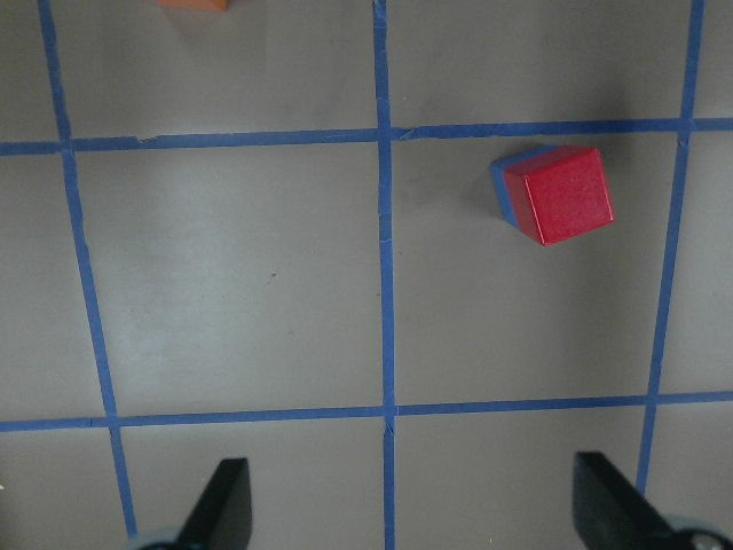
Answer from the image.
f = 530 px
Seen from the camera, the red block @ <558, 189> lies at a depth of 0.33 meters.
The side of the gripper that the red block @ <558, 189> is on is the right.
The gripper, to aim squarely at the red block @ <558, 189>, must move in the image up.
